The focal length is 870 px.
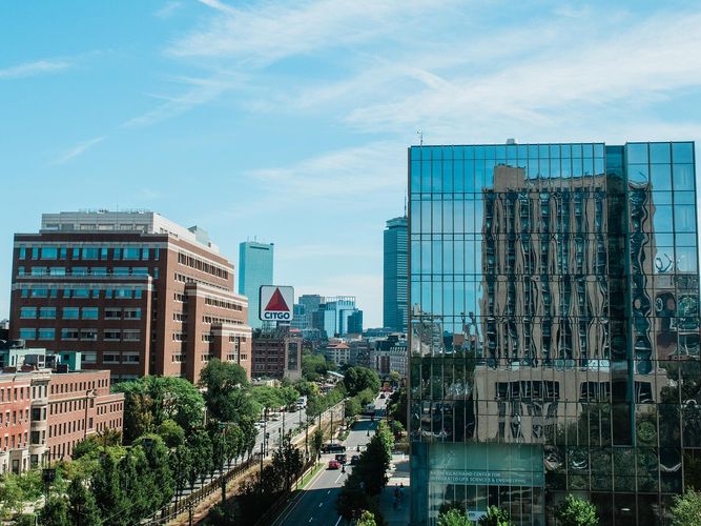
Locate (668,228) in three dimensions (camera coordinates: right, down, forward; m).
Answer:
(26.89, -2.89, 74.45)

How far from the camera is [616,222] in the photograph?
75.8m

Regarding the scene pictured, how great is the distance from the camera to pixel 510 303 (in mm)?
75245

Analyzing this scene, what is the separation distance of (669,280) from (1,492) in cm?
5705

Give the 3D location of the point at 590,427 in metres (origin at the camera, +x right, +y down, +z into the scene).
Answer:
(20.06, 13.78, 73.52)

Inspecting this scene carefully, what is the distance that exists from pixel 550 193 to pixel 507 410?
62.7 feet

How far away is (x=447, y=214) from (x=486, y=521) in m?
26.1

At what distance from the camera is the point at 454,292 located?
75.4 m

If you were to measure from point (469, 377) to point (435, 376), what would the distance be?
285cm

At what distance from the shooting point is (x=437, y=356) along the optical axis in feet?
246

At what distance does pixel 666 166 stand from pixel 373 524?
38771 mm

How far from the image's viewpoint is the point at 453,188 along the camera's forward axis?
76.4 meters

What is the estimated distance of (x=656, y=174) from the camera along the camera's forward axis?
75166 millimetres

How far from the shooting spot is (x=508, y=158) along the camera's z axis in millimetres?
76308

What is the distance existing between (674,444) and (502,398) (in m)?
14.4

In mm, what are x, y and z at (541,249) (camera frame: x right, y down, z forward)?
(16539, -1140, 75744)

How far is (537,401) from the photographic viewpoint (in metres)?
74.0

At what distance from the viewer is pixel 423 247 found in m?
75.7
